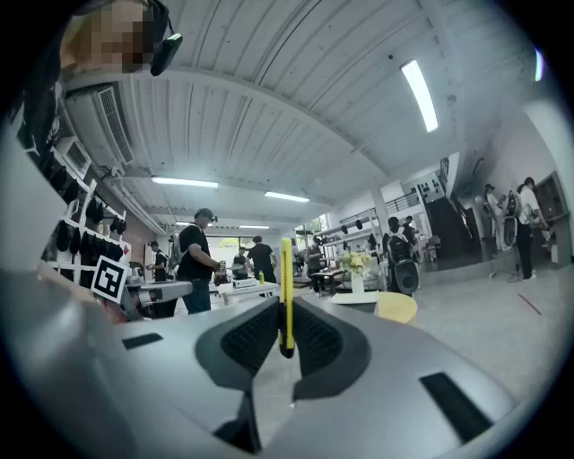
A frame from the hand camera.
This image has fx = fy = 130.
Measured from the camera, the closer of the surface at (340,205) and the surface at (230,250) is the surface at (340,205).
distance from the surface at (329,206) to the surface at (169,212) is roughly 5.42 m
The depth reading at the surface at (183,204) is 3.49 m.
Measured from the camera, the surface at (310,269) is 3.69 m away.
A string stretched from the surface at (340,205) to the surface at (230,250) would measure 4.68 m.
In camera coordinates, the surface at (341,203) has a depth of 4.35 m.
